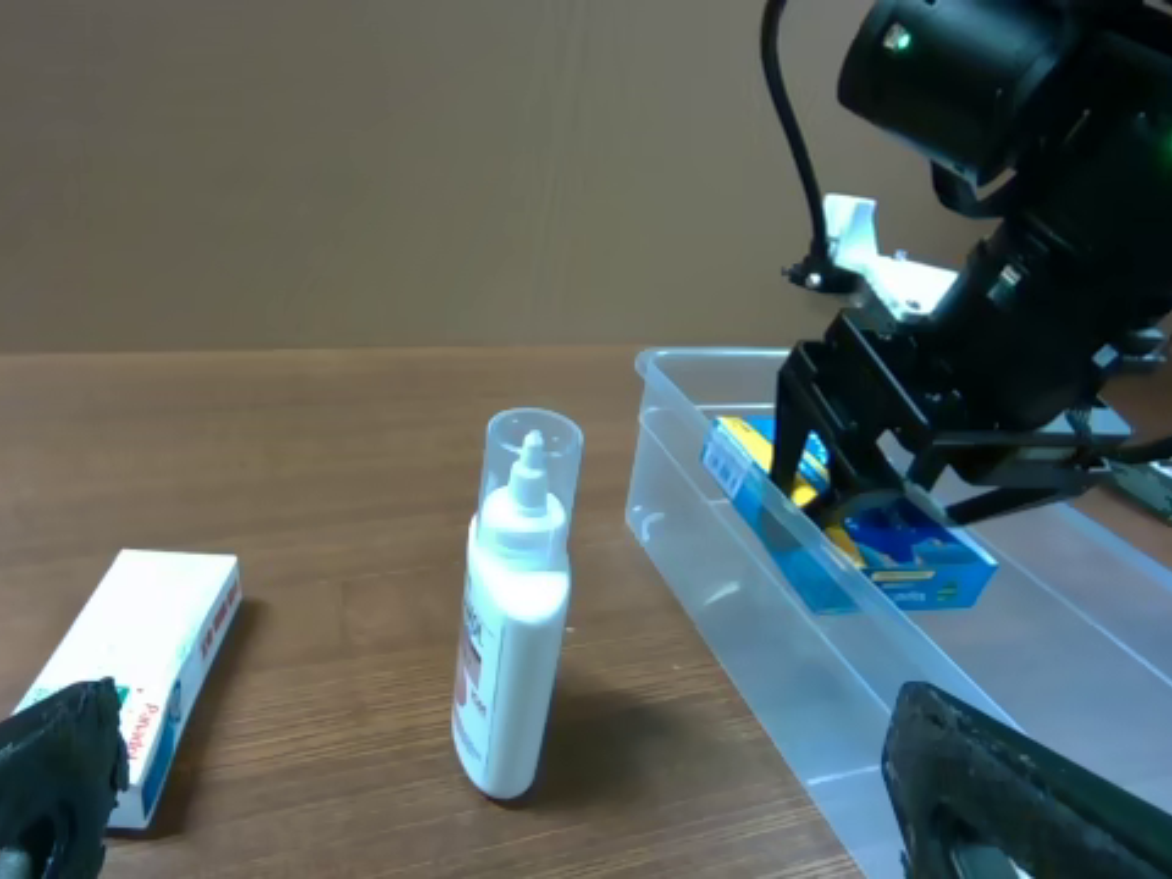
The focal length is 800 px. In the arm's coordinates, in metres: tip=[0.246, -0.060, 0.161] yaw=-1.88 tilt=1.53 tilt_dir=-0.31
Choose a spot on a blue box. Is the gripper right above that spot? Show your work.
Blue box: pixel (924, 560)
Where the gripper would land: below the picture
Offset right in the picture ≈ 0.191 m
Offset up in the picture ≈ 0.204 m
Picture right, in the arm's axes = (cos(yaw), sin(yaw)) = (cos(-1.88), sin(-1.88)) = (-0.304, -0.953)
Picture up, in the arm's axes = (-sin(yaw), cos(yaw)) = (0.953, -0.304)
Move = offset right × picture right + offset up × picture up = 0.191 × (-0.304, -0.953) + 0.204 × (0.953, -0.304) = (0.136, -0.244) m
Goal = tip + move = (0.246, -0.060) + (0.136, -0.244) = (0.382, -0.304) m
Distance to move = √(0.136² + (-0.244)²) = 0.279 m
Lined up (within 0.02 m)? 0.279 ≥ 0.02, so no
